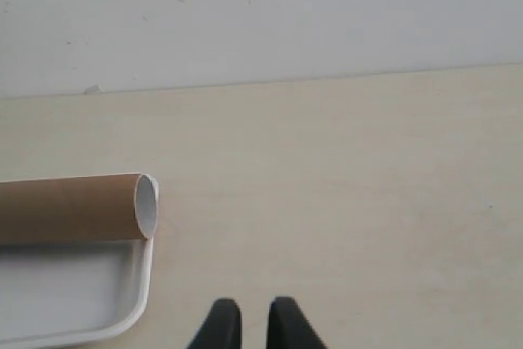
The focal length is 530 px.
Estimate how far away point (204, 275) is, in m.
0.37
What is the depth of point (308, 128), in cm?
53.8
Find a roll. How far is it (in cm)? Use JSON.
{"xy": [69, 211], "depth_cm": 37.0}
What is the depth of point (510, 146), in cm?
47.4
